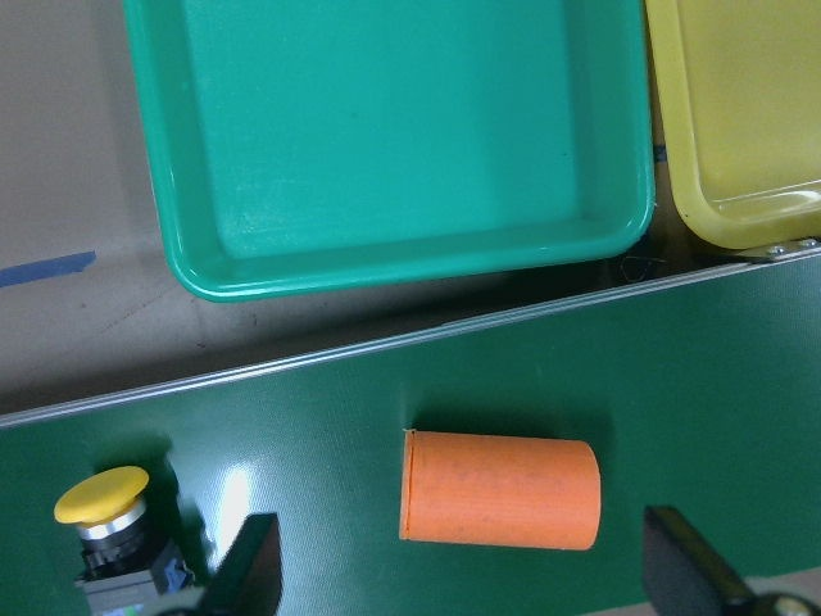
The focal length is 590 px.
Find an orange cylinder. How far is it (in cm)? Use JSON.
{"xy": [485, 490], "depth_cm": 25.0}
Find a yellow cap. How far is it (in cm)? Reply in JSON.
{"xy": [107, 494], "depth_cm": 25.6}
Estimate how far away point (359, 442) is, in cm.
27.7
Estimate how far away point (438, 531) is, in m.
0.253
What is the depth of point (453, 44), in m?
0.312
